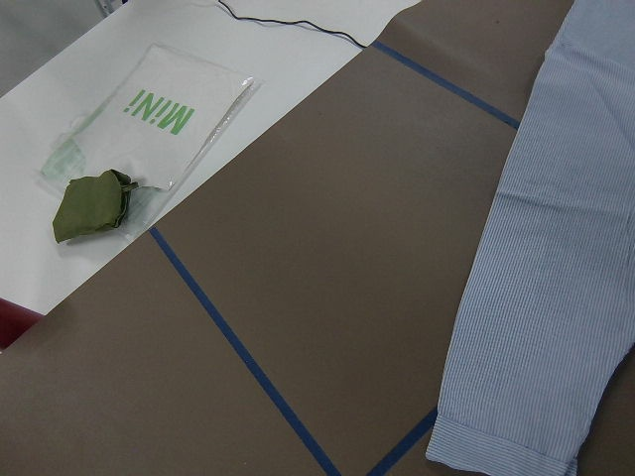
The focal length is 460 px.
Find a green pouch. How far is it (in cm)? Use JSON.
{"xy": [94, 203], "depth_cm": 73.3}
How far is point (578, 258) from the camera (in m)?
0.447
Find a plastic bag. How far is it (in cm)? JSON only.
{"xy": [170, 110], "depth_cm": 84.9}
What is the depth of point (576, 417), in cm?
38.6
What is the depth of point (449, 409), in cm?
41.6
